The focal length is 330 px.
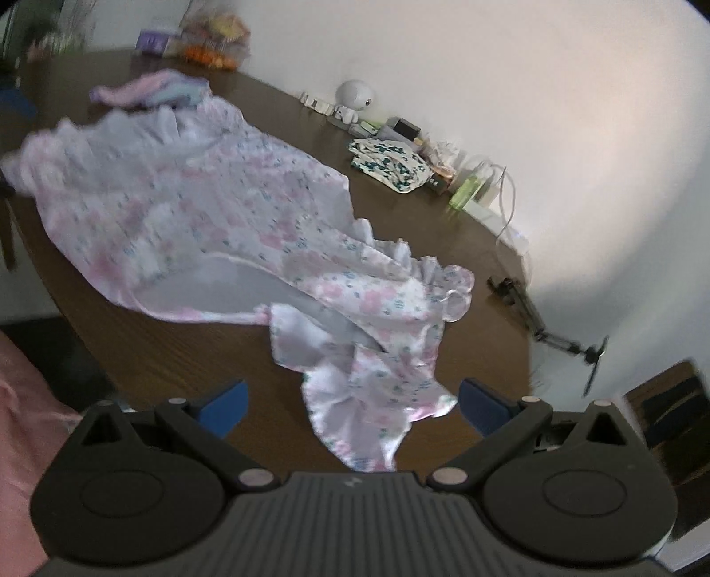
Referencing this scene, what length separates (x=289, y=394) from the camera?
0.215 m

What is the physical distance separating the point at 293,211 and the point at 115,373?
259 mm

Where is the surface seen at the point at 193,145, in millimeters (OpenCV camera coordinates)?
(-213, -202, 360)

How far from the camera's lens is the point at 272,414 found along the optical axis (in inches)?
7.87

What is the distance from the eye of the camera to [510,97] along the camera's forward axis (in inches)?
24.16

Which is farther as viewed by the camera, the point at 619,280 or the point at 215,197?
the point at 619,280

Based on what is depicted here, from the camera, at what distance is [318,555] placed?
37 millimetres

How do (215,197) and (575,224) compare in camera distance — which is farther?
(575,224)

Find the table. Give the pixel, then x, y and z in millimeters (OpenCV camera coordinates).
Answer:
(178, 355), at (-117, 36, 193)

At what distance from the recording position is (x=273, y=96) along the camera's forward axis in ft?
2.406

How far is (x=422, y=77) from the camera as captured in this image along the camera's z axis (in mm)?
677

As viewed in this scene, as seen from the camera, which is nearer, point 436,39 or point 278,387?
point 278,387

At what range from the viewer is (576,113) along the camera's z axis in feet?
1.831

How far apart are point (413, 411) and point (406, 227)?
0.337m

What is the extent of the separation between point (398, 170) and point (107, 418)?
1.970ft

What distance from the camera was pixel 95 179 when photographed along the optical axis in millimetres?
245

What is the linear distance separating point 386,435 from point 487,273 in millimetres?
417

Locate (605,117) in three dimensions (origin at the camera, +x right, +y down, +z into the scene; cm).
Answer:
(58.8, -43.4, 52.4)
